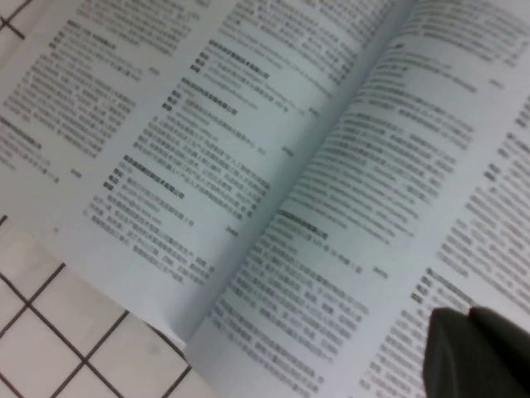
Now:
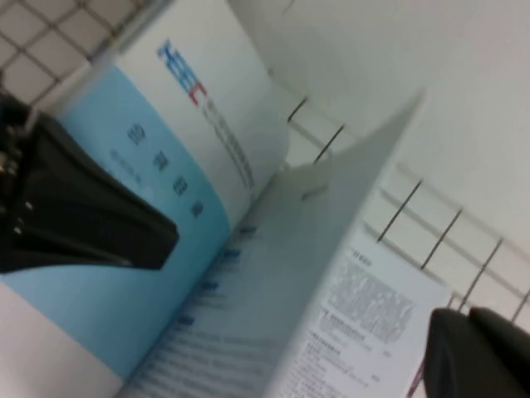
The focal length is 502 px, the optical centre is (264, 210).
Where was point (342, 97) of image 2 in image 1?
out of view
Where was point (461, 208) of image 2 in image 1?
out of view
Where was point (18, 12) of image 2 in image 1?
out of view
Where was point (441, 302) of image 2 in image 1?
out of view
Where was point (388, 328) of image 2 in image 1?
out of view
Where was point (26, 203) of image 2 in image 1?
out of view
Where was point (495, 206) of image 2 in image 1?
out of view
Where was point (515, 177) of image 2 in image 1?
out of view
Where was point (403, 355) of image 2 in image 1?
out of view
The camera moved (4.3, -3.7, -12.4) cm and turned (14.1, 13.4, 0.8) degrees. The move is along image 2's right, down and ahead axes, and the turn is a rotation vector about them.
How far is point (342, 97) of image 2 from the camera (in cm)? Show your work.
Match in image 1: out of view, so can't triangulate
Estimated depth: about 47.6 cm
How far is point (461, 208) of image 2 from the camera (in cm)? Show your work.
Match in image 1: out of view, so can't triangulate
Estimated depth: about 49.6 cm
